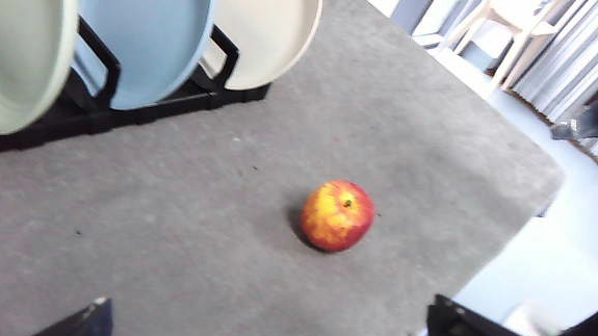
Question: What's the hand-relative offset to the green plate at (5,40) in inches? Use signs: + is right and up and forward.
Answer: -9.3, 2.8, 13.1

Question: In which direction and by how much should the end effector translate sideways to align with the apple at (337,215) in inches? Positive means right.
Answer: 2.5

Question: how far till the fingertips are even with the apple at (337,215)
(Unit: inches)
Answer: 12.6

